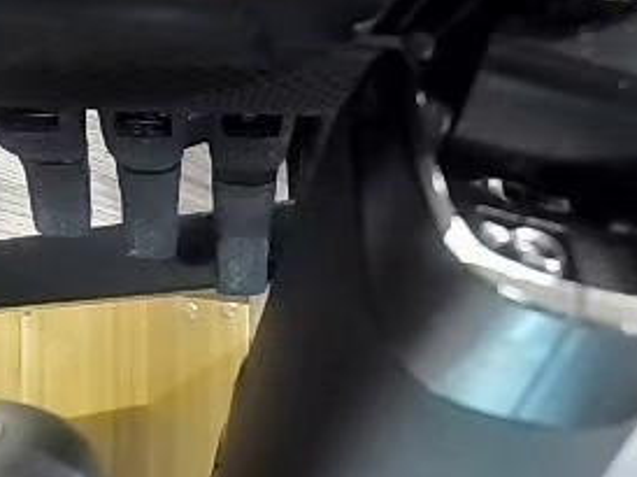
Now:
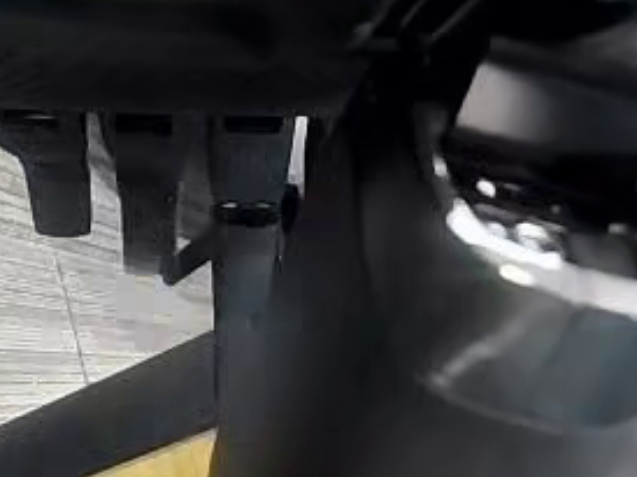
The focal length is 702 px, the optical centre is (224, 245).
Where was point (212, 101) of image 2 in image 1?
on the gripper
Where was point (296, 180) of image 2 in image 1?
hidden
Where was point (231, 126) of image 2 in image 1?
on the gripper
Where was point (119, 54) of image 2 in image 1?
on the gripper
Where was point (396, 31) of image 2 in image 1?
on the gripper
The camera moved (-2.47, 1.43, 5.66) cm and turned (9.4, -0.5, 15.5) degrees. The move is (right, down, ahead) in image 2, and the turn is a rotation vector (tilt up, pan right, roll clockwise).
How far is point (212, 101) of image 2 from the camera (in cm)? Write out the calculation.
Match in image 1: it moves with the camera, so can't triangulate
Depth ≈ 8.1 cm
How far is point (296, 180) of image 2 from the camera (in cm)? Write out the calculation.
Match in image 1: hidden, so can't triangulate
Depth ≈ 15.3 cm
